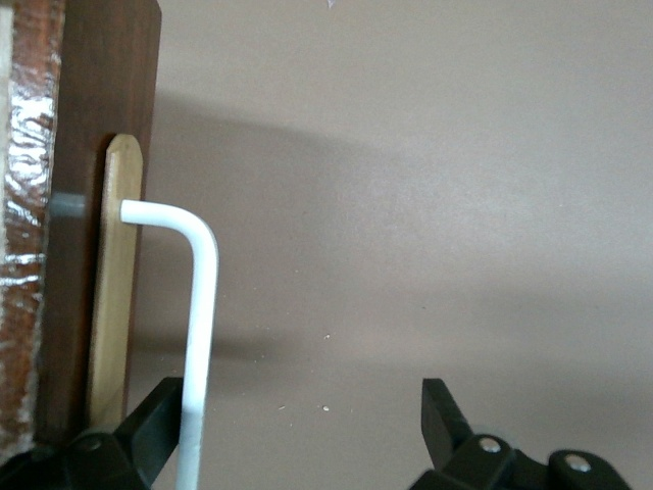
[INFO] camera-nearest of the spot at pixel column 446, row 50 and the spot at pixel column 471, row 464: The spot at pixel column 471, row 464.
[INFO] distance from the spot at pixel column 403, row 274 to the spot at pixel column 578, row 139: 0.176 metres.
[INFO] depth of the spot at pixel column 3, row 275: 0.094 metres.
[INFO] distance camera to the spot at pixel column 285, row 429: 0.290 metres.
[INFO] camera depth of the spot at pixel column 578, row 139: 0.309 metres.
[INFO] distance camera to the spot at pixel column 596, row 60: 0.307 metres.
